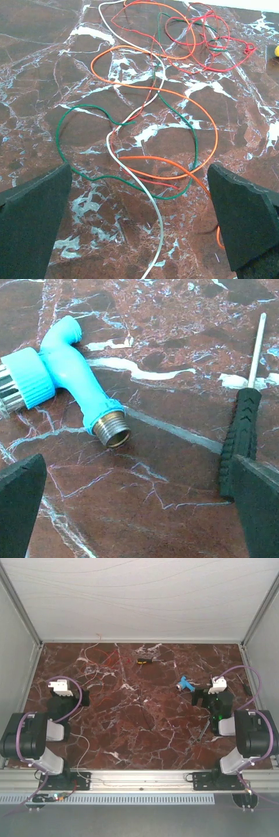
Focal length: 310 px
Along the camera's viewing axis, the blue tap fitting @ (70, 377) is 20.4 centimetres out.
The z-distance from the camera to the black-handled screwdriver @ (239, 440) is 19.1 centimetres.
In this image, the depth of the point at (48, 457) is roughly 20.7 centimetres.
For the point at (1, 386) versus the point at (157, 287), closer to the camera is the point at (1, 386).
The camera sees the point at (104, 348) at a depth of 24.1 centimetres.
